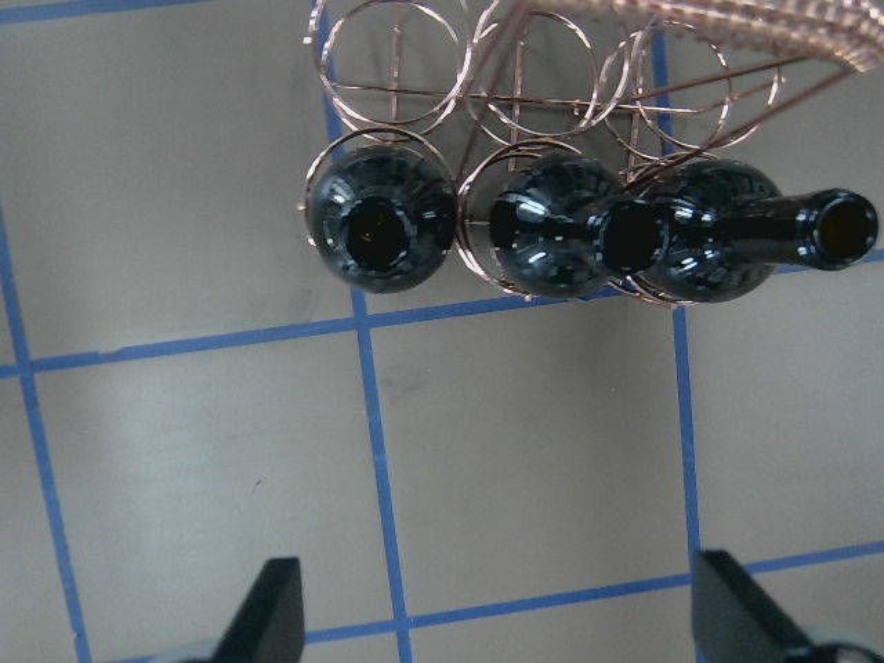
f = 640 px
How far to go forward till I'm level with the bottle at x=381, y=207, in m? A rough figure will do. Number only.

0.07

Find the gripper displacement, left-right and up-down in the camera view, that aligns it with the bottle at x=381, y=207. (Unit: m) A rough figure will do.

left: 0.03, then up: 0.09

